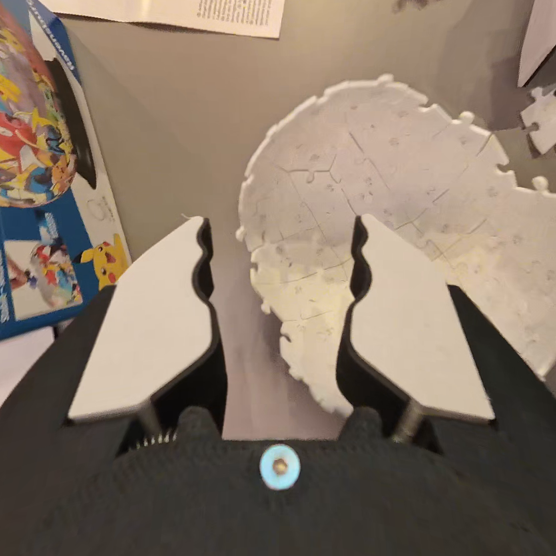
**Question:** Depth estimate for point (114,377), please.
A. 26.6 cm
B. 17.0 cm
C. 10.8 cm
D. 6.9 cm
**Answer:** D. 6.9 cm

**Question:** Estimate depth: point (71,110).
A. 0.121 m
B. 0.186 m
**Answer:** B. 0.186 m

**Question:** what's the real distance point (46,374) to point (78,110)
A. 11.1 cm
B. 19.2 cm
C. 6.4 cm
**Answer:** B. 19.2 cm

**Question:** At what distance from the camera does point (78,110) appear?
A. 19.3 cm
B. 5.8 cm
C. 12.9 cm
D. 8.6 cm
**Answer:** A. 19.3 cm

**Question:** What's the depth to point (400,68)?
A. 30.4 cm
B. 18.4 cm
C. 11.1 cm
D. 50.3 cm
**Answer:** B. 18.4 cm

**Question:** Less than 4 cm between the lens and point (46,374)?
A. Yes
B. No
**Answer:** B. No

